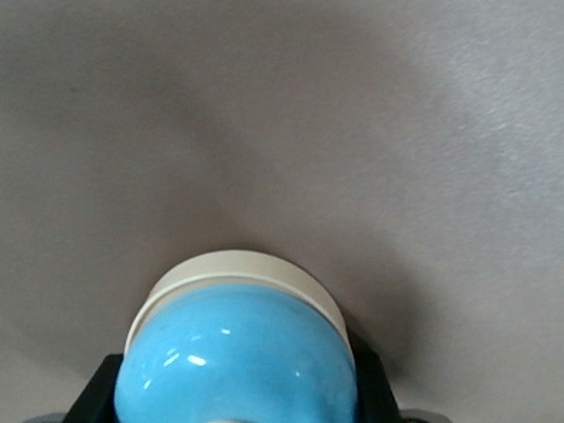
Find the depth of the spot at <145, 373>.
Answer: It's roughly 12.3 centimeters from the lens.
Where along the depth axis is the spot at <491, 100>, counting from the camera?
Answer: Around 12.9 centimeters.
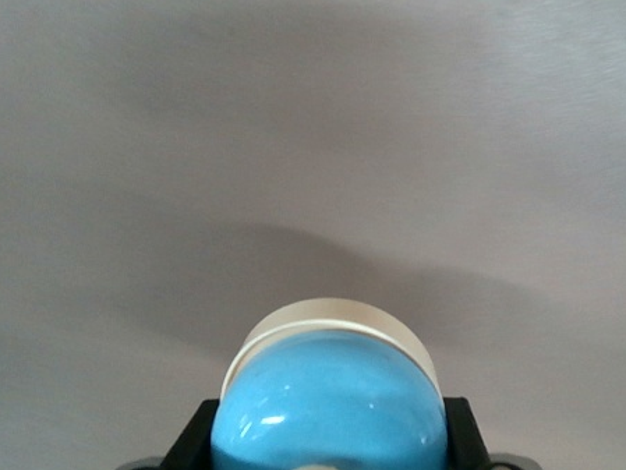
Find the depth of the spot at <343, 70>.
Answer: It's roughly 18.2 centimeters from the lens.
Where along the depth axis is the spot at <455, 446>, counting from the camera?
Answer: Around 12.6 centimeters.
